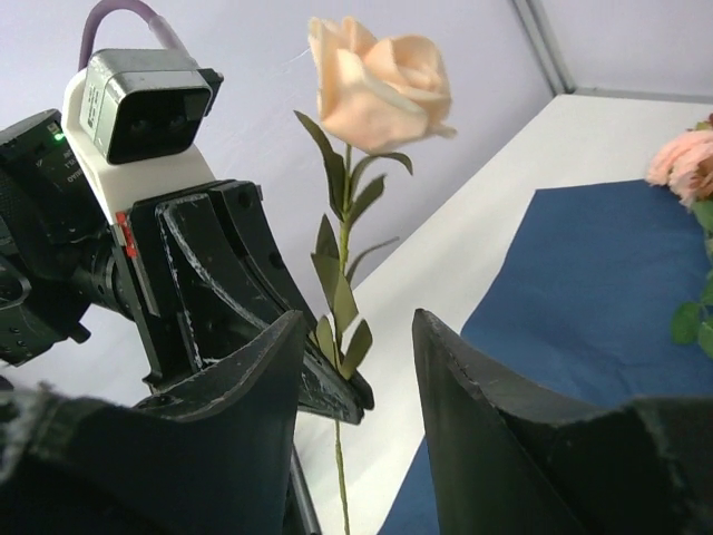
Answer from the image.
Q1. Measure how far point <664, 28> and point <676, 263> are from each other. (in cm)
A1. approx 31.7 cm

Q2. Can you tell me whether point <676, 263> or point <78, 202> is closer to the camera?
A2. It looks like point <78, 202> is nearer.

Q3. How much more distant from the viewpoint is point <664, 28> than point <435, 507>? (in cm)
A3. Roughly 11.5 cm farther from the camera.

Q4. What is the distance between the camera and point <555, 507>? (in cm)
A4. Maybe 4.9 cm.

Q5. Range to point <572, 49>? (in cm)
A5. 68.9 cm or so.

